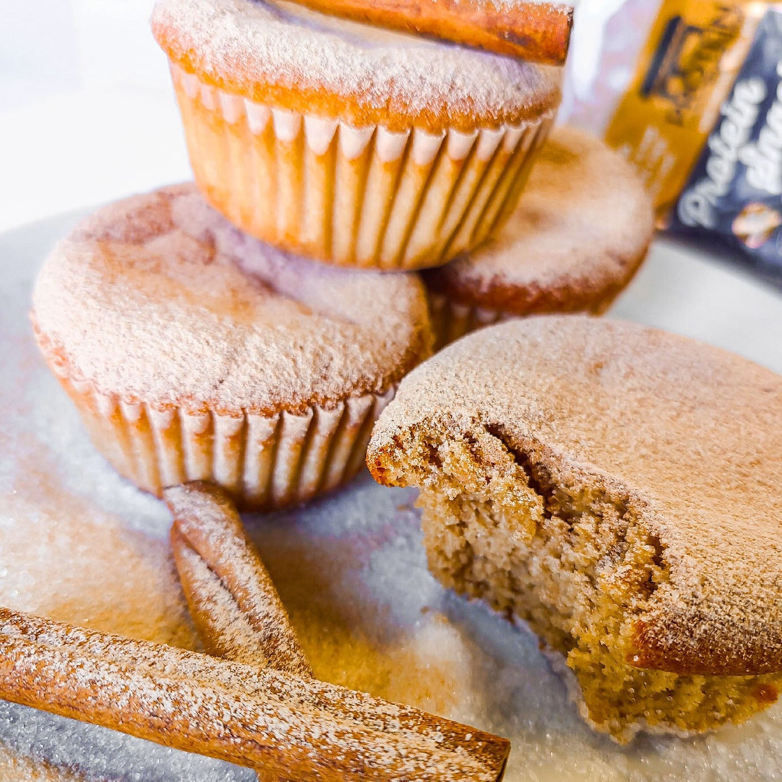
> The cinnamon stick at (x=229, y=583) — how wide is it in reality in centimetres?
1.4
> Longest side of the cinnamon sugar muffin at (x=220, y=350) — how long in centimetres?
6.4
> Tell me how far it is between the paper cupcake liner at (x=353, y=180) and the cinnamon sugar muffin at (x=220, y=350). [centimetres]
3.8
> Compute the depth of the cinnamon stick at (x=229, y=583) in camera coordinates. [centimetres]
16.6
